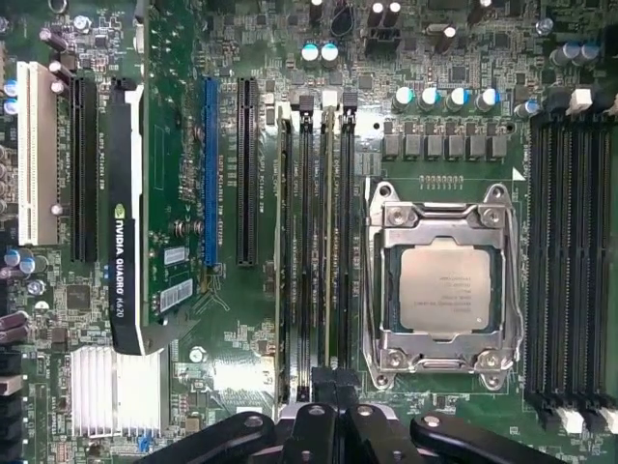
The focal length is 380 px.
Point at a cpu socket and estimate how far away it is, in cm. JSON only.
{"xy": [445, 279], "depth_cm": 18.3}
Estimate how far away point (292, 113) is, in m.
0.18
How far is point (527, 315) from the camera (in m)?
0.19
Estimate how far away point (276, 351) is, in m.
0.18
